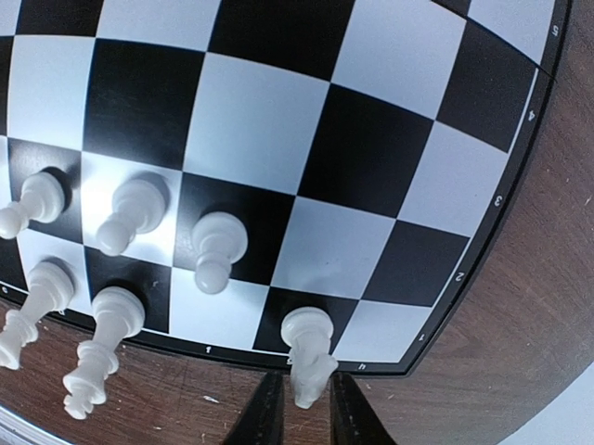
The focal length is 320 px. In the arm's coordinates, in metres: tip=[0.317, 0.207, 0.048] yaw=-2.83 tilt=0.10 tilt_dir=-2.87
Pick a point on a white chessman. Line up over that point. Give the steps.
White chessman: at (308, 328)
Going straight down, the gripper lands at: (306, 388)
Gap right in the image ≈ 0.002 m
Gap up in the image ≈ 0.015 m
Image right, in the arm's axes = (cos(yaw), sin(yaw)) = (cos(-2.83), sin(-2.83)) = (-0.952, -0.307)
Image up, in the arm's axes = (-sin(yaw), cos(yaw)) = (0.307, -0.952)
Move = gap right · image right + gap up · image up = 0.002 · (-0.952, -0.307) + 0.015 · (0.307, -0.952) = (0.003, -0.015) m
New position = tip + move = (0.317, 0.207) + (0.003, -0.015) = (0.320, 0.192) m
Distance to move = √(0.003² + (-0.015)²) = 0.015 m
Lined up before the move (within 0.02 m)? 0.015 < 0.02, so yes
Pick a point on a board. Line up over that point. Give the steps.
Board: at (362, 130)
Going straight down, the gripper lands at: (306, 388)
Gap right in the image ≈ 0.017 m
Gap up in the image ≈ 0.076 m
Image right, in the arm's axes = (cos(yaw), sin(yaw)) = (cos(-2.83), sin(-2.83)) = (-0.952, -0.307)
Image up, in the arm's axes = (-sin(yaw), cos(yaw)) = (0.307, -0.952)
Move = gap right · image right + gap up · image up = 0.017 · (-0.952, -0.307) + 0.076 · (0.307, -0.952) = (0.007, -0.078) m
New position = tip + move = (0.317, 0.207) + (0.007, -0.078) = (0.324, 0.129) m
Distance to move = √(0.007² + (-0.078)²) = 0.078 m
Lined up before the move (within 0.02 m)? 0.078 ≥ 0.02, so no
